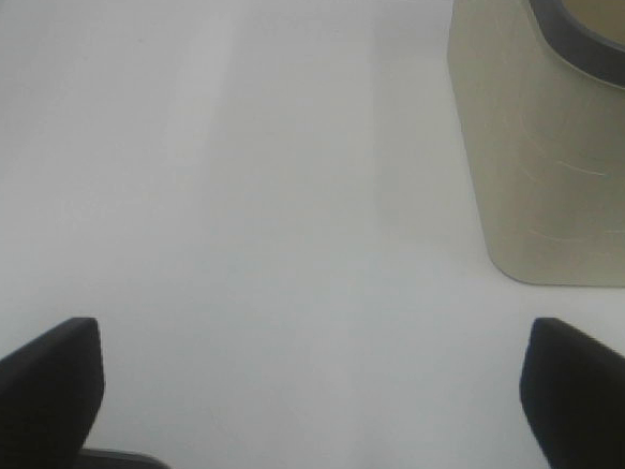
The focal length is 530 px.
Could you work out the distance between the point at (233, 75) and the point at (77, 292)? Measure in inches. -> roughly 11 in
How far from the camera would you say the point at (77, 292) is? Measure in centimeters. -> I'd estimate 41 cm.
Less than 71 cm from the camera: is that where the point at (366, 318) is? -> yes
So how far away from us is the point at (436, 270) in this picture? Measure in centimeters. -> 42 cm from the camera.
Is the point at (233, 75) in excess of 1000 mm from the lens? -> no
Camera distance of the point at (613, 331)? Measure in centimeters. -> 39 cm.
